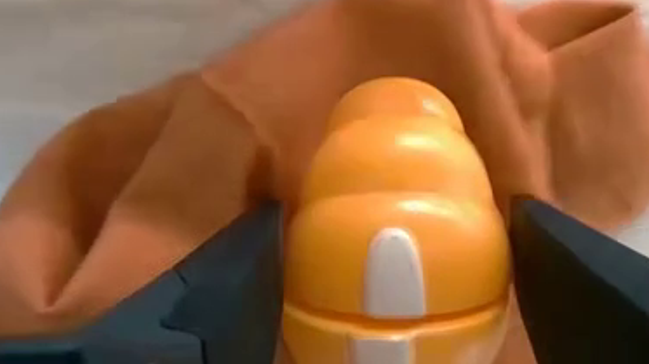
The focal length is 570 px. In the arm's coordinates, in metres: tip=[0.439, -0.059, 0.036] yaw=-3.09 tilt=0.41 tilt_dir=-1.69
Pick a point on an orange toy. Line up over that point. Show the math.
Orange toy: pixel (399, 244)
Spot straight below the gripper: (406, 219)
Gap right in the picture ≈ -0.005 m
Gap up in the picture ≈ -0.001 m
Picture right, in the arm's axes = (cos(yaw), sin(yaw)) = (cos(-3.09), sin(-3.09)) = (-0.999, -0.052)
Picture up, in the arm's axes = (-sin(yaw), cos(yaw)) = (0.052, -0.999)
Move = gap right * picture right + gap up * picture up = -0.005 * (-0.999, -0.052) + (-0.001) * (0.052, -0.999) = (0.005, 0.001) m
Goal = tip + move = (0.439, -0.059) + (0.005, 0.001) = (0.444, -0.058) m
Distance to move = sqrt(0.005^2 + 0.001^2) = 0.005 m
Lined up before moving (within 0.02 m)? 0.005 < 0.02, so yes
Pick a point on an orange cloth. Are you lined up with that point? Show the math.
Orange cloth: pixel (585, 112)
Spot straight below the gripper: (406, 219)
Gap right in the picture ≈ 0.053 m
Gap up in the picture ≈ 0.023 m
Picture right, in the arm's axes = (cos(yaw), sin(yaw)) = (cos(-3.09), sin(-3.09)) = (-0.999, -0.052)
Picture up, in the arm's axes = (-sin(yaw), cos(yaw)) = (0.052, -0.999)
Move = gap right * picture right + gap up * picture up = 0.053 * (-0.999, -0.052) + 0.023 * (0.052, -0.999) = (-0.052, -0.026) m
Goal = tip + move = (0.439, -0.059) + (-0.052, -0.026) = (0.387, -0.085) m
Distance to move = sqrt((-0.052)^2 + (-0.026)^2) = 0.058 m
Lined up (within 0.02 m)? 0.058 >= 0.02, so no
